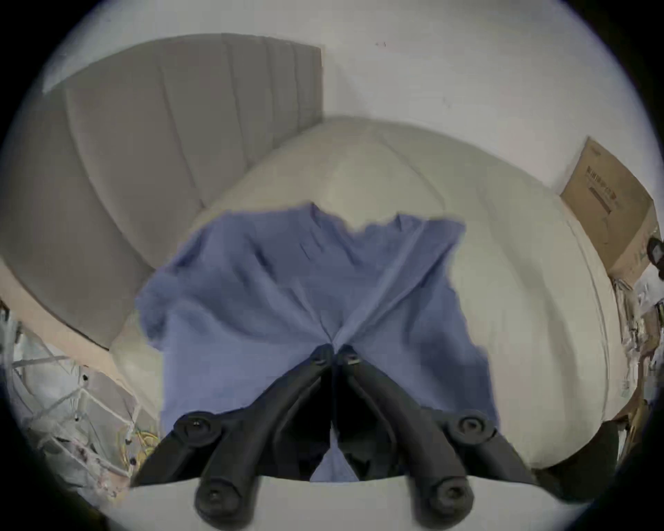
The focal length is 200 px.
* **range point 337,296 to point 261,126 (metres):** 0.482
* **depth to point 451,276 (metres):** 0.232
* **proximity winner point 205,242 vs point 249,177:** point 205,242
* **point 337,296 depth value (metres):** 0.203
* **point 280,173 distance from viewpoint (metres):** 0.384
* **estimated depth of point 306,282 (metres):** 0.213
